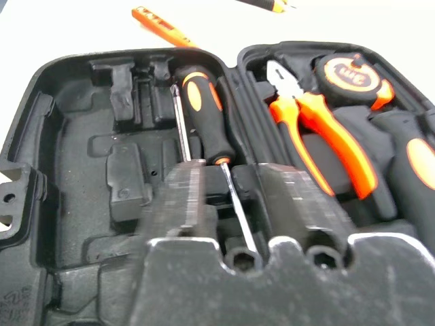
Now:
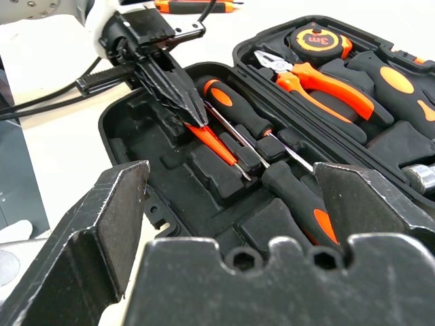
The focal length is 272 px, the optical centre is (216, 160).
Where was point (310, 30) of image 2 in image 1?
[349, 61]
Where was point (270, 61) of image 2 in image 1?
[280, 78]
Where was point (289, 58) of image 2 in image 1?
[304, 83]
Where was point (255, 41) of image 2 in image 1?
[276, 49]
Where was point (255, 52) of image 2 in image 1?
[269, 62]
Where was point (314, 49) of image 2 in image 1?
[339, 84]
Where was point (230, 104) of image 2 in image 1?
[198, 108]
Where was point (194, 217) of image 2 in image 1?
[75, 227]
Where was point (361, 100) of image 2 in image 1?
[363, 170]
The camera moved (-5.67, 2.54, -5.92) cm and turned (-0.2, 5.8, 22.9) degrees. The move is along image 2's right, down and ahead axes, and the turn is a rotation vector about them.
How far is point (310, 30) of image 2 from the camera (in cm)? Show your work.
In image 1: (349, 61)
Lens distortion: small
With the camera's turn undone = (349, 61) rotated by (0.2, -5.8, -22.9) degrees = (271, 26)
Parallax in x = 271 - 310 = -39 px
Pixels from centre = 271 - 216 = 55 px
Depth = (focal length × move right - pixels from centre × move ahead) / parallax = (272 × (-5.67) - 55 × (-5.92)) / (-39) = (-1542.24 - (-325.6)) / (-39) = -1216.64 / (-39) = 31.2 cm
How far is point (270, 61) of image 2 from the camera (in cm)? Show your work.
In image 1: (280, 78)
Lens distortion: small
With the camera's turn undone = (280, 78) rotated by (0.2, -5.8, -22.9) degrees = (216, 65)
Parallax in x = 216 - 270 = -54 px
Pixels from centre = 216 - 216 = 0 px
Depth = (focal length × move right - pixels from centre × move ahead) / parallax = (272 × (-5.67) - 0 × (-5.92)) / (-54) = (-1542.24 - 0) / (-54) = -1542.24 / (-54) = 28.6 cm
